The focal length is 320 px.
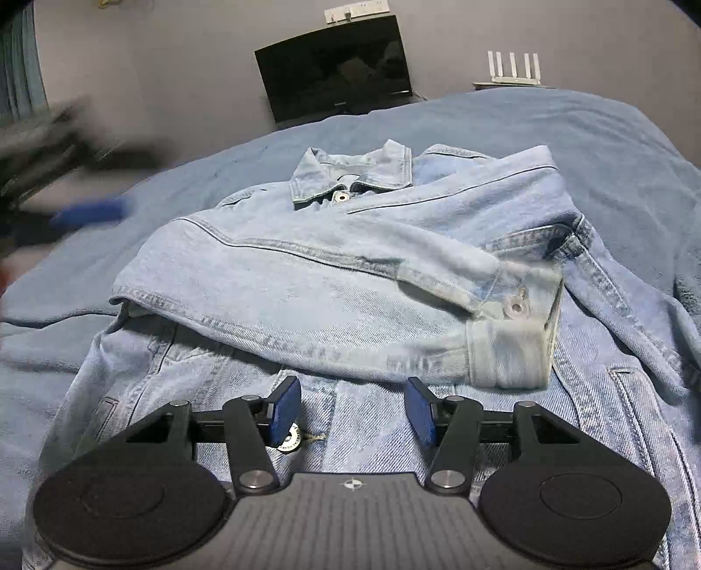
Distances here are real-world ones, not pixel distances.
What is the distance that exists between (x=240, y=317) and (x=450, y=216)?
0.702 feet

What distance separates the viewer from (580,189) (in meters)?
0.32

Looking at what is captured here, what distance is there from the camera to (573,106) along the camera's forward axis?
576 mm

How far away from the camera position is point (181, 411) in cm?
8.3

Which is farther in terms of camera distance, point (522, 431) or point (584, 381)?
point (584, 381)

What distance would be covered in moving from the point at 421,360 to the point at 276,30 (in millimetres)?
2253

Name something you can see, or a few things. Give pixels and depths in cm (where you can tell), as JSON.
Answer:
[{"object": "blue bed", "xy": [569, 131], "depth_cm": 46.6}, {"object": "white router", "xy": [515, 68], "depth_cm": 135.2}, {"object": "dark TV", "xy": [335, 83], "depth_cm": 157.9}, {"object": "light blue denim jacket", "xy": [351, 272], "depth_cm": 25.7}, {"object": "metal button", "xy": [289, 436]}, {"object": "collar", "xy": [355, 171], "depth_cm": 46.1}]

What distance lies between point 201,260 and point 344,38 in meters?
1.83

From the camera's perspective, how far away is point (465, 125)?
58.6 cm

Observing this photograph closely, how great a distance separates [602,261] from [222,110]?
2.43 m

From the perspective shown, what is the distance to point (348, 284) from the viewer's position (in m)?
0.24

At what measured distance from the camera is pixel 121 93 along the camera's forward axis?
1.61 m

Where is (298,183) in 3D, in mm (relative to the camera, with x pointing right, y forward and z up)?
(-84, 469, 192)

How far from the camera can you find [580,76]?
1.23 m

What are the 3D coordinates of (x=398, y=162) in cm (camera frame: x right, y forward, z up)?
(6.5, 45.0, 21.7)

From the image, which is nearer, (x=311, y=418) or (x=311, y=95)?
(x=311, y=418)

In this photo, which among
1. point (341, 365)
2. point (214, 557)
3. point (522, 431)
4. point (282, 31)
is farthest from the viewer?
point (282, 31)

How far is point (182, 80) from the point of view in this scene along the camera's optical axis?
1.73 m
